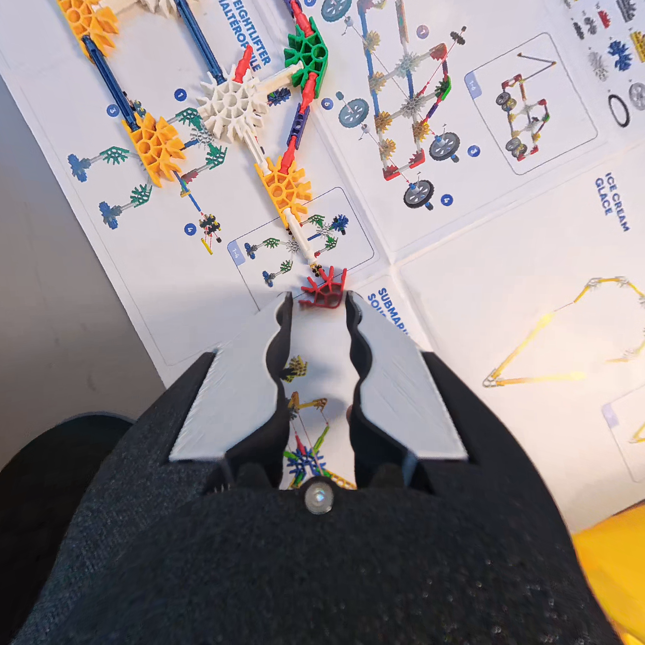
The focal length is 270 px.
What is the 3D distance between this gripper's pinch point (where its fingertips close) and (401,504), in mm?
114

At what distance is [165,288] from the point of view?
0.509 ft

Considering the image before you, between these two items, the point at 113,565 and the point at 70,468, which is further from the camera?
the point at 70,468

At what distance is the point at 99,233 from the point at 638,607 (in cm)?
31.6

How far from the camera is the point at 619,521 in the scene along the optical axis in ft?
0.51

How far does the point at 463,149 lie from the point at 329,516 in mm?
187

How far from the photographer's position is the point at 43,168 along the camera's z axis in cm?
15.1

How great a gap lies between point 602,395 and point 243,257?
0.22m

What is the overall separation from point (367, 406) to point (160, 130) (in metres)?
0.18

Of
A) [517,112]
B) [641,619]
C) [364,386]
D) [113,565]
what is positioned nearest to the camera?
[113,565]

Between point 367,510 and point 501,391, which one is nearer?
point 367,510

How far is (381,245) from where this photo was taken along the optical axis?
156mm

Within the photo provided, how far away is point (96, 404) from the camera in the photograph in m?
0.16

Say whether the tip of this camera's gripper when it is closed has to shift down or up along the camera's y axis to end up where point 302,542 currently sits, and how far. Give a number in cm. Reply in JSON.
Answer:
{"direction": "down", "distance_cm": 5.2}

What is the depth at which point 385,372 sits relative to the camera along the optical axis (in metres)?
0.09

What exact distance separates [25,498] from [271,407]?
165mm

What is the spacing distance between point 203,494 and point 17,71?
9.60 inches

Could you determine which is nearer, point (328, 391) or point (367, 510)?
point (367, 510)

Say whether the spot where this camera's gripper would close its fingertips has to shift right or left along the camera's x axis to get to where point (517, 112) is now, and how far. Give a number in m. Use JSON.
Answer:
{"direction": "right", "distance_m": 0.110}

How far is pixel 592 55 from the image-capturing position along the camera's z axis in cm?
15.2

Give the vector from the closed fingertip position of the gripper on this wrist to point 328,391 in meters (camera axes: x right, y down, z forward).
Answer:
(0.003, 0.054, 0.005)

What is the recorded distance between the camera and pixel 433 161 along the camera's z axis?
15.4 cm

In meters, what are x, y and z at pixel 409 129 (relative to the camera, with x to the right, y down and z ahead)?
(0.049, -0.110, 0.154)

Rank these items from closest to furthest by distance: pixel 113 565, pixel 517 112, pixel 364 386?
1. pixel 113 565
2. pixel 364 386
3. pixel 517 112

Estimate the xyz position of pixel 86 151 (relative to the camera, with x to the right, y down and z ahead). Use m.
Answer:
(-0.132, -0.096, 0.152)

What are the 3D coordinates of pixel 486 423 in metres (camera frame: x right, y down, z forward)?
(0.042, 0.026, 0.070)

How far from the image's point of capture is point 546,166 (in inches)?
6.07
